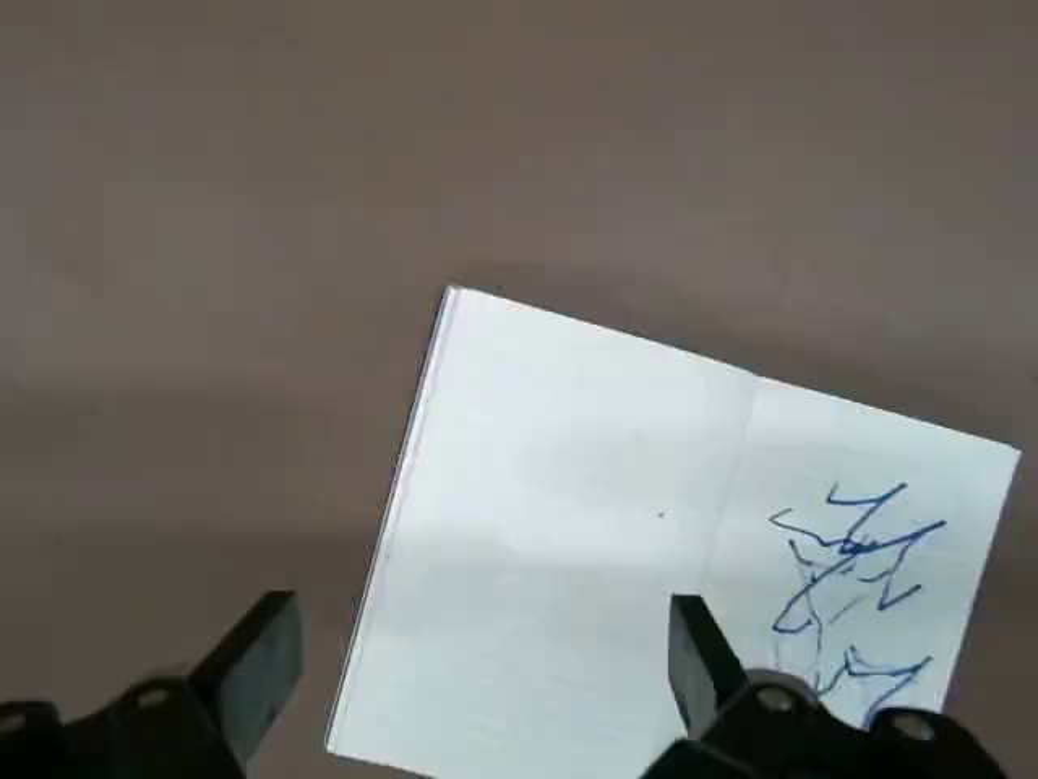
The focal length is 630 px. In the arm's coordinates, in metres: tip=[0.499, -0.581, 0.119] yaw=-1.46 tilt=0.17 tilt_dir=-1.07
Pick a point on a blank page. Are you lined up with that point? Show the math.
Blank page: at (568, 537)
Spot straight below the gripper: (464, 500)
Gap right in the picture ~ 0.045 m
Gap up in the picture ~ -0.018 m
Picture right, in the arm's axes = (cos(yaw), sin(yaw)) = (cos(-1.46), sin(-1.46)) = (0.111, -0.994)
Picture up, in the arm's axes = (-sin(yaw), cos(yaw)) = (0.994, 0.111)
Move = gap right * picture right + gap up * picture up = 0.045 * (0.111, -0.994) + (-0.018) * (0.994, 0.111) = (-0.013, -0.047) m
New position = tip + move = (0.499, -0.581) + (-0.013, -0.047) = (0.486, -0.628) m
Distance to move = sqrt((-0.013)**2 + (-0.047)**2) = 0.049 m
Lined up (within 0.02 m)? 0.049 >= 0.02, so no
